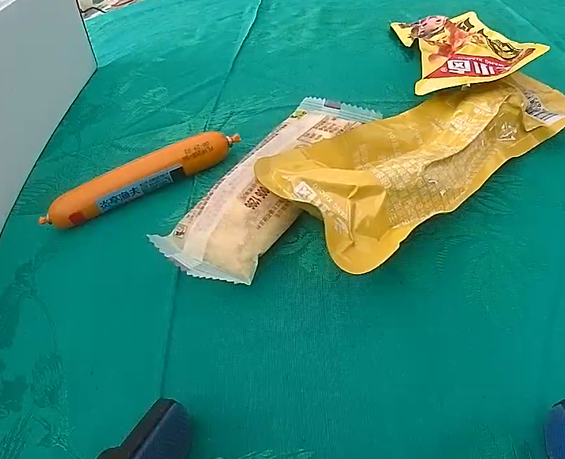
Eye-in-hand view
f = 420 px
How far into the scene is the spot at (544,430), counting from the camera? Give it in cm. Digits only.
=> 9
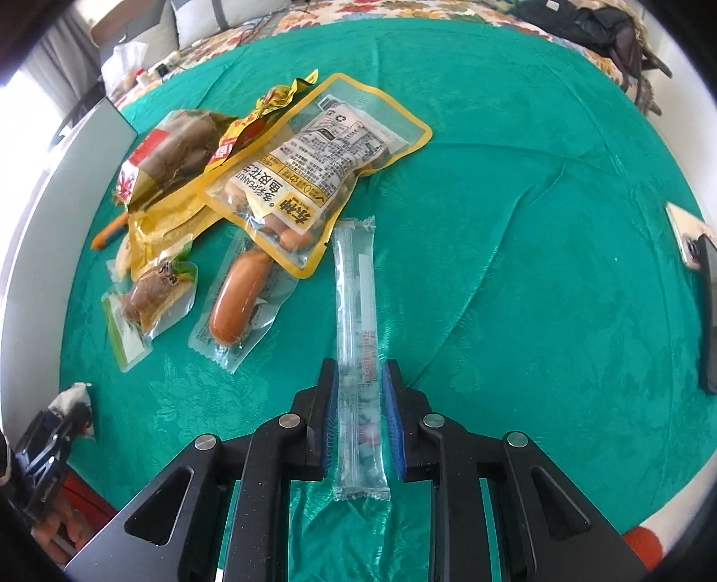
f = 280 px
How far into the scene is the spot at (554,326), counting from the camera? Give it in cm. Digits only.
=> 13
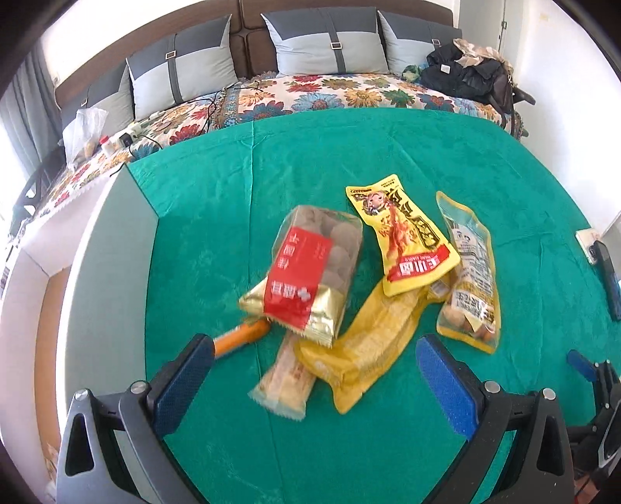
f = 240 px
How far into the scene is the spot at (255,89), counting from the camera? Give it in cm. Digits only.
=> 75
